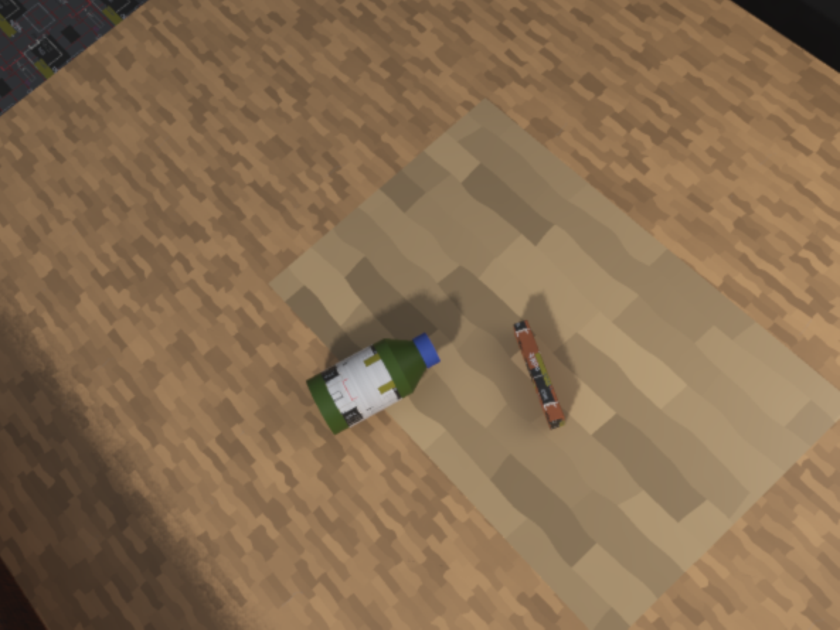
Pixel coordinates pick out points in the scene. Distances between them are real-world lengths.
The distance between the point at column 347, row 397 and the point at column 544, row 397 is 6.7 inches.
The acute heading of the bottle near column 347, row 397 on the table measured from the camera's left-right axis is 28°.
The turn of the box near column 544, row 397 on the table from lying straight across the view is 73°.
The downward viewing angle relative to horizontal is 67°.
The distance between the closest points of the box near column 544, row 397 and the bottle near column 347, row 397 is 2.8 inches.
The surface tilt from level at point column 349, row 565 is 0°.
